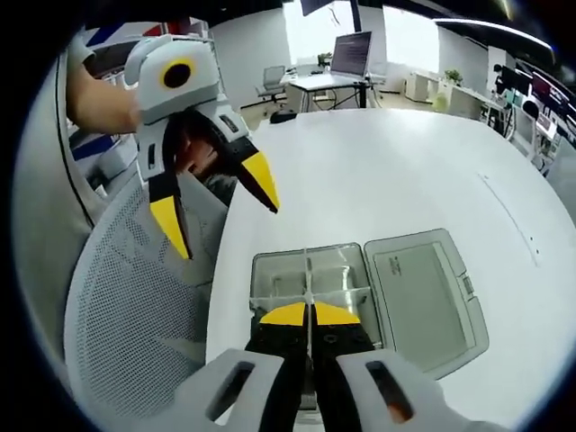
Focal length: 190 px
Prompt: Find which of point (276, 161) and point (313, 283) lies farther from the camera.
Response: I'd go with point (276, 161).

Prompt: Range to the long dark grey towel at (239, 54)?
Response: The camera can't see the long dark grey towel from here.

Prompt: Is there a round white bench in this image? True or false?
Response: True.

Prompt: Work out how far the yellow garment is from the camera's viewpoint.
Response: I can't see the yellow garment here.

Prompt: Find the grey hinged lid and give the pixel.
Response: (424, 293)

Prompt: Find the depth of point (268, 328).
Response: That's 7.5cm.

